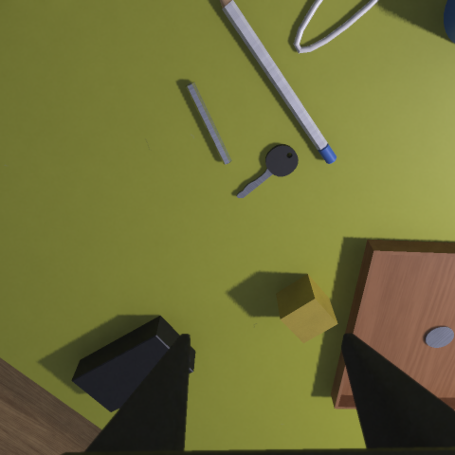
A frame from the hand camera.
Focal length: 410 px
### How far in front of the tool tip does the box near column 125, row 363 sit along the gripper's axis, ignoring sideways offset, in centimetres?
About 16.3cm along the axis.

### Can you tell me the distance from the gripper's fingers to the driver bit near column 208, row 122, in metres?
Roughly 0.182m.

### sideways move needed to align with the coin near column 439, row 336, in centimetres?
Roughly 17.9cm right.

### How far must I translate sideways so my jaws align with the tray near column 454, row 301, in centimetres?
About 18.4cm right.

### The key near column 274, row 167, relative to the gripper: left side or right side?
I'm going with right.

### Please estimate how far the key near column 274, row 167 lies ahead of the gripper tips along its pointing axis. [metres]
Estimated 0.181m.

